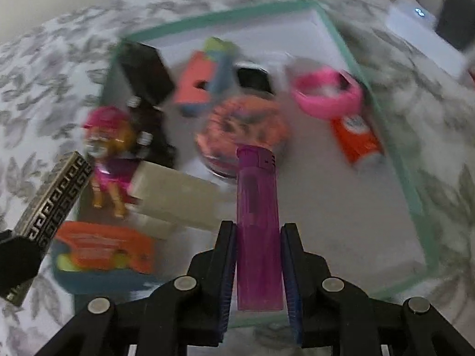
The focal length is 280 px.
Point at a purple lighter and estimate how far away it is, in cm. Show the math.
Location: (258, 229)
Edge pixels: (237, 229), (279, 227)
Span in pixels = sqrt((279 - 237)^2 + (229 - 227)^2) = 42 px
Real span: about 1.8 cm
Distance from the camera = focal length * real span / span in pixels = 280 * 1.8 / 42 = 12.0 cm
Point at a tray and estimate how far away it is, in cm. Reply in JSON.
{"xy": [369, 225], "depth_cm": 17.9}
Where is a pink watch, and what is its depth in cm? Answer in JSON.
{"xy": [336, 98], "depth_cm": 19.3}
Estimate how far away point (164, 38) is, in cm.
29.8
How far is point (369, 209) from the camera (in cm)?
18.5
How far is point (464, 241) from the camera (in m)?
0.162
